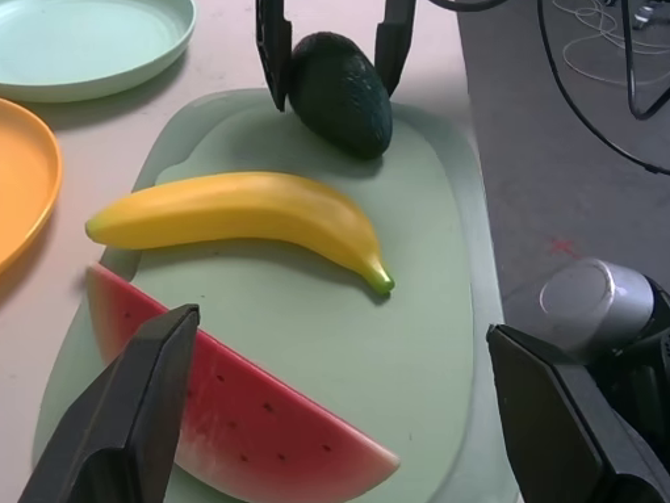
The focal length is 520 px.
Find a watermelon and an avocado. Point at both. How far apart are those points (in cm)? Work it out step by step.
Watermelon: pixel (255, 440), depth ≈ 17.3 cm
Avocado: pixel (336, 92), depth ≈ 32.2 cm
Offset across the image ≈ 18.2 cm
Depth offset = 32.2 - 17.3 = 14.9 cm
Distance = √(offset across the image² + depth offset²) = √(18.2² + 14.9²) = 23.5 cm
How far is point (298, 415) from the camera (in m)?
0.164
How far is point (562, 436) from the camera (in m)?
0.091
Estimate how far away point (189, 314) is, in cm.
12.0
